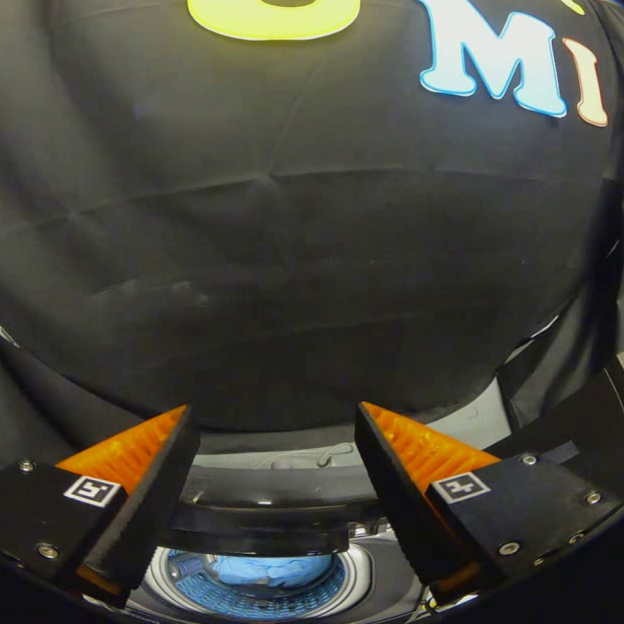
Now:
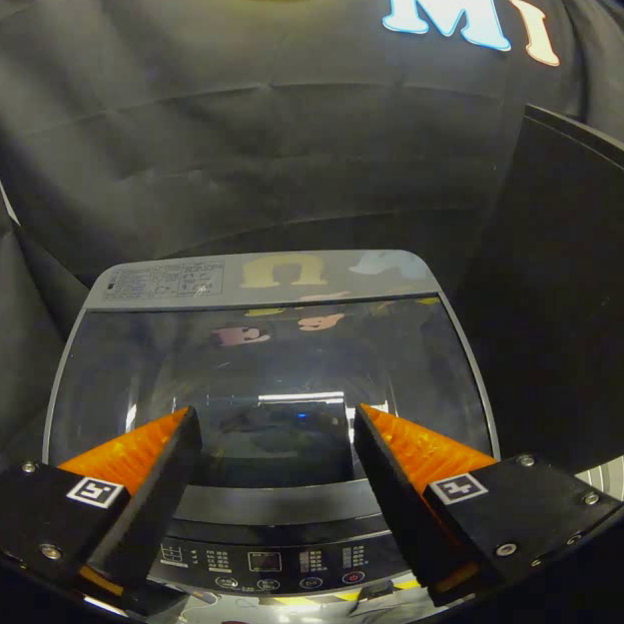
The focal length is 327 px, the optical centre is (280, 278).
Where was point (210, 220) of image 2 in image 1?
[201, 331]
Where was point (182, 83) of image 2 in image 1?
[158, 175]
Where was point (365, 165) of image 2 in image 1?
[382, 269]
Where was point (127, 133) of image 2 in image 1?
[96, 240]
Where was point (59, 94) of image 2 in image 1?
[10, 190]
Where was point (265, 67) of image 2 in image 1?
[264, 151]
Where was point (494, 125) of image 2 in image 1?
[532, 209]
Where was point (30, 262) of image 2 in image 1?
[13, 371]
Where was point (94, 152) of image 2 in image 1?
[62, 261]
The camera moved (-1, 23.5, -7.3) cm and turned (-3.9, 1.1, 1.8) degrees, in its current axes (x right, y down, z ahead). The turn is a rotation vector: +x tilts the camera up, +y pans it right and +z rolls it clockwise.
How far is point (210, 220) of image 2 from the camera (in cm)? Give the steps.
Same point in image 1: (201, 331)
Lens distortion: too large to triangulate
Estimated depth ≈ 71.6 cm
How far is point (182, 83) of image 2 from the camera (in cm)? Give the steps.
Same point in image 1: (158, 175)
Lens distortion: too large to triangulate
Estimated depth ≈ 51.3 cm
